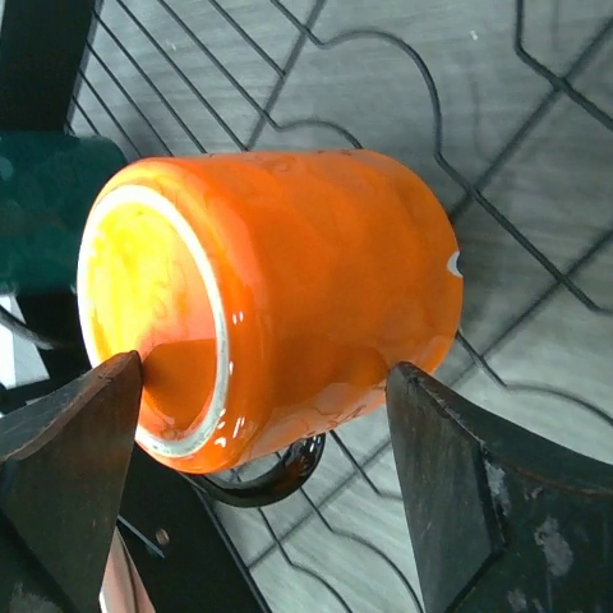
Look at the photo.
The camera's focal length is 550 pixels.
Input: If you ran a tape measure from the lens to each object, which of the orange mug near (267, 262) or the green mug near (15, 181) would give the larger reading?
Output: The green mug
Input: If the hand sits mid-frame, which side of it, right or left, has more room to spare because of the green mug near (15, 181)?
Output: Right
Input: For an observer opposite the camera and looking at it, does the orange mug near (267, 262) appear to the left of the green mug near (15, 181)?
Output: Yes
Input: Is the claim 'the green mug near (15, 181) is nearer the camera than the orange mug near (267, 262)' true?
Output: No
